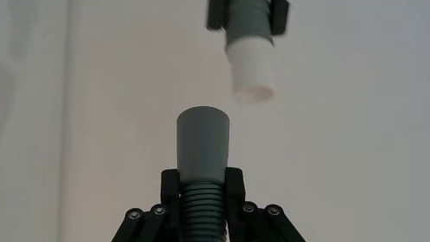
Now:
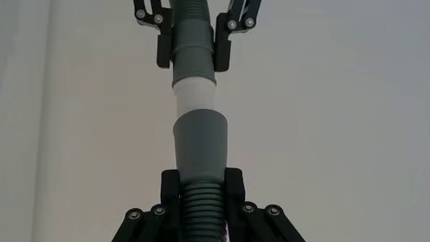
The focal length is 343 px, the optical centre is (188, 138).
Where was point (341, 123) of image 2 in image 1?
[377, 83]
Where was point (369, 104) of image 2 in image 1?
[407, 63]
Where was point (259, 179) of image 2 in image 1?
[288, 140]
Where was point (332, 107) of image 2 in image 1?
[367, 66]
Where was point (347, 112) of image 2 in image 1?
[384, 72]
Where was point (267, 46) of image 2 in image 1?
[300, 0]
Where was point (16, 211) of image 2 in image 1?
[45, 168]
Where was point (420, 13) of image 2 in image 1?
out of view
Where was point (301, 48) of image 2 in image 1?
[337, 2]
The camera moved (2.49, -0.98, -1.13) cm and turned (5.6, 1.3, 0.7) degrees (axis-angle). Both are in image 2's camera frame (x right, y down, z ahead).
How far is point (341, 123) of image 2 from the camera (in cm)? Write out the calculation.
Match in image 1: (377, 83)
Lens distortion: small
Without the rotation = (377, 83) rotated by (-5.6, -1.3, -0.7) degrees = (365, 115)
Disparity in x = 365 - 341 = 24 px
Pixels from centre = 365 - 188 = 177 px
Depth = (focal length × move right - pixels from centre × move ahead) / disparity = (343 × 2.49 - 177 × (-1.13)) / 24 = (854.07 - (-200.01)) / 24 = 1054.08 / 24 = 43.9 cm
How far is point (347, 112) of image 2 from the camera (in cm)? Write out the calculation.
Match in image 1: (384, 72)
Lens distortion: small
Without the rotation = (384, 72) rotated by (-5.6, -1.3, -0.7) degrees = (371, 105)
Disparity in x = 371 - 347 = 24 px
Pixels from centre = 371 - 188 = 183 px
Depth = (focal length × move right - pixels from centre × move ahead) / disparity = (343 × 2.49 - 183 × (-1.13)) / 24 = (854.07 - (-206.79)) / 24 = 1060.86 / 24 = 44.2 cm
